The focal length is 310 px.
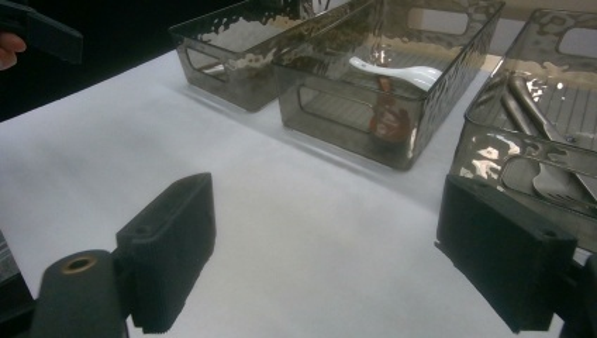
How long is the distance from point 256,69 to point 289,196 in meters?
0.162

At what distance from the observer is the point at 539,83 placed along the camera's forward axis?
362 mm

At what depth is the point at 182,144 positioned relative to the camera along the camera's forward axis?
345 mm

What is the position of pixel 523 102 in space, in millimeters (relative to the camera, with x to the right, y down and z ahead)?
(245, -73, 332)

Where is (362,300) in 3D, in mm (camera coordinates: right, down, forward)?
(42, 86, 200)

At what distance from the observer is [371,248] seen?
8.95 inches

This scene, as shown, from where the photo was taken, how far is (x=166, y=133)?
363mm

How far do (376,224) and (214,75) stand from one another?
28.5 cm

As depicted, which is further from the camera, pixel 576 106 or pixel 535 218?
pixel 576 106

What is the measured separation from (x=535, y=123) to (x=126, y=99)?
0.503 meters

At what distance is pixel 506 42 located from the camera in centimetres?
40.6

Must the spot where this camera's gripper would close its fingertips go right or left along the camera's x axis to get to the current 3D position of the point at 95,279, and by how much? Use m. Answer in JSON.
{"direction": "left", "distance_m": 0.047}

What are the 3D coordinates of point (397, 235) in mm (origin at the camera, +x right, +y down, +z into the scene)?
(76, 51, 233)

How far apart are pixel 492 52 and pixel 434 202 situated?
295mm

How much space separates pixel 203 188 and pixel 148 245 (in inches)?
1.03

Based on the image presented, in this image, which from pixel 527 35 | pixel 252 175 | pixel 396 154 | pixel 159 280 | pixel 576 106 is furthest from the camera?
pixel 527 35

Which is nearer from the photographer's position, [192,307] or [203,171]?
[192,307]

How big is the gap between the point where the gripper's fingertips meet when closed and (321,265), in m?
0.127

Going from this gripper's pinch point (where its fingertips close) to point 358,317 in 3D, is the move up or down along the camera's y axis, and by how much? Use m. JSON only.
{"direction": "down", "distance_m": 0.087}

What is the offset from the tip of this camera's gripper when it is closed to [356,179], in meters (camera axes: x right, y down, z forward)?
(0.045, 0.003, 0.167)

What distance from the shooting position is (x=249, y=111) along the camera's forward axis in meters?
0.379

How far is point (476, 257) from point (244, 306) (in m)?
0.167

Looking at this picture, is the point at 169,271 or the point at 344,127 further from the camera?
the point at 344,127

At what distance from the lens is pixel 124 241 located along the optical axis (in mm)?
63

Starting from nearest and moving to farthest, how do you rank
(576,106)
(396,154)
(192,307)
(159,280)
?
(159,280) < (192,307) < (396,154) < (576,106)

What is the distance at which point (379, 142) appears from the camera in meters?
0.272

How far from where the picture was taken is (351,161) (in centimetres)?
29.8
